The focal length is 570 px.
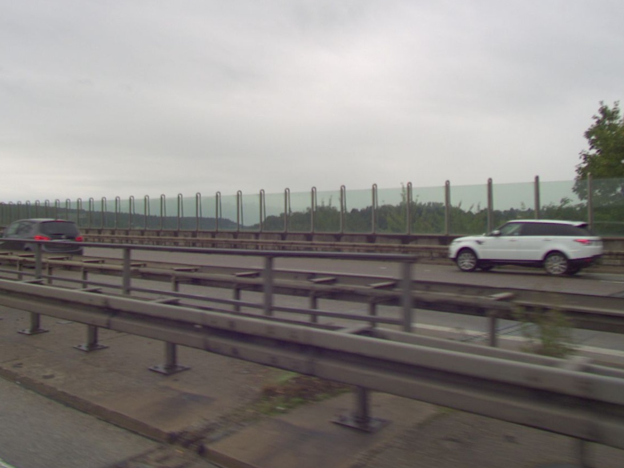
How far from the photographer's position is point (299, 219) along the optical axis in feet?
125

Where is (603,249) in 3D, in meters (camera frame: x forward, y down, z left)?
(17.69, 0.43, -8.74)

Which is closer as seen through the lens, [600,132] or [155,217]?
[600,132]

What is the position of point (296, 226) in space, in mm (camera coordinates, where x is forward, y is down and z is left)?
(38439, -523, 1126)

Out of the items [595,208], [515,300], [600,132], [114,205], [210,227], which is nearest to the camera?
[515,300]

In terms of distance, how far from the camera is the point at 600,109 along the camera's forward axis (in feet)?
99.1

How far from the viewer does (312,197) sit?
104 feet

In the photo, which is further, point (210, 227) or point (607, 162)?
point (210, 227)

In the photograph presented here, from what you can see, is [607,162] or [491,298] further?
[607,162]

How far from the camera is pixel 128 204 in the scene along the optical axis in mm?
42844

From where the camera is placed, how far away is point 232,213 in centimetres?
3570

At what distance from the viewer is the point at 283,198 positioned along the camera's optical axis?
3280cm

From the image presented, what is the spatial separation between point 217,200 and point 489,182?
706 inches

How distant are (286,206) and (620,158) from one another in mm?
16852

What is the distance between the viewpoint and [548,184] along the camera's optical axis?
78.1 feet

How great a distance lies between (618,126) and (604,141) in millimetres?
4999

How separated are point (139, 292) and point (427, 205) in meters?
17.6

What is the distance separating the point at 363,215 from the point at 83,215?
27837 mm

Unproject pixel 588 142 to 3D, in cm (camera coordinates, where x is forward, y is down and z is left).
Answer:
(3152, -483, -1498)

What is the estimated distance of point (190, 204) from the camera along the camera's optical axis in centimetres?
3842

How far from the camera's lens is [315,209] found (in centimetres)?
3175

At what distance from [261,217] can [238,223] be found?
1.98m

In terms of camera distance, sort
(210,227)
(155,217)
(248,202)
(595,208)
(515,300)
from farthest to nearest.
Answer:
(155,217), (210,227), (248,202), (595,208), (515,300)
